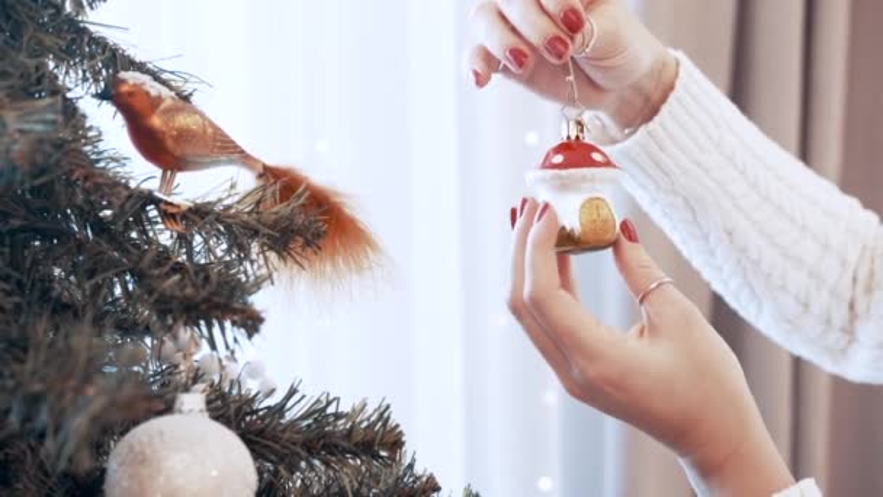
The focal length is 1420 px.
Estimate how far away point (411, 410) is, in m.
1.053
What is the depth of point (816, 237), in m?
0.893
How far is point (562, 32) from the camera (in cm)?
79.0
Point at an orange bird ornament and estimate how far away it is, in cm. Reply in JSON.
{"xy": [214, 147], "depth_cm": 60.0}
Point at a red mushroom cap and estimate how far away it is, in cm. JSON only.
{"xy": [575, 156], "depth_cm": 71.3}
